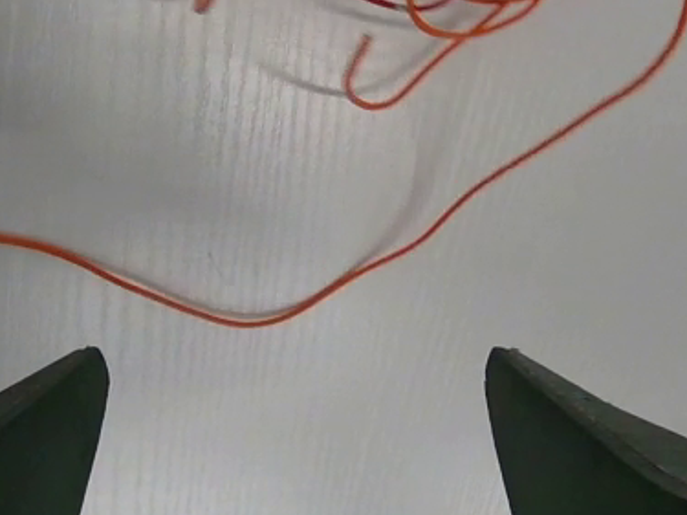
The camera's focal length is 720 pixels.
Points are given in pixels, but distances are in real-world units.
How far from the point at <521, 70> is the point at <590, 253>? around 0.074 metres
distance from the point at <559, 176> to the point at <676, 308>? around 0.086 metres
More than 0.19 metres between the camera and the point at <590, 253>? yes
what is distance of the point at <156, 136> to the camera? around 0.190 metres
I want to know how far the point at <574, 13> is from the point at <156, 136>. around 0.135 metres
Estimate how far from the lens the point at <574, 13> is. around 0.230 metres
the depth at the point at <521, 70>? around 0.229 metres
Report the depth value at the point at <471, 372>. around 0.259 metres
